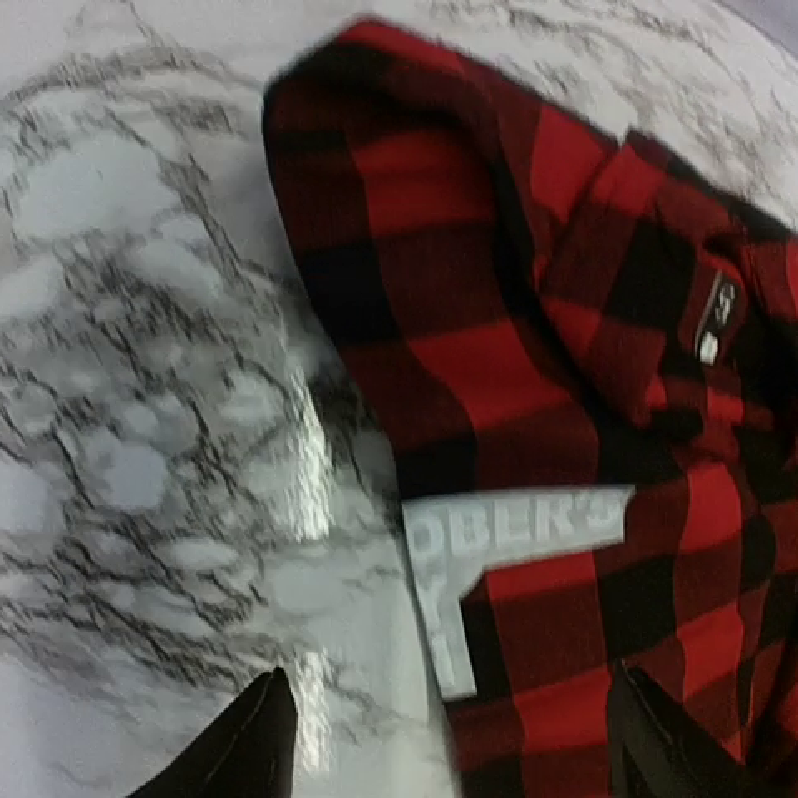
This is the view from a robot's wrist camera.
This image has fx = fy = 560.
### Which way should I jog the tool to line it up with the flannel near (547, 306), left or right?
right

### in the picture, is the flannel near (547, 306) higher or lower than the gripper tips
higher

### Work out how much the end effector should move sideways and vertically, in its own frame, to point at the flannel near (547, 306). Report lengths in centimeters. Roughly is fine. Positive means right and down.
(3, -4)

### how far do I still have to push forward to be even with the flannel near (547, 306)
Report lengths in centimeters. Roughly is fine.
11

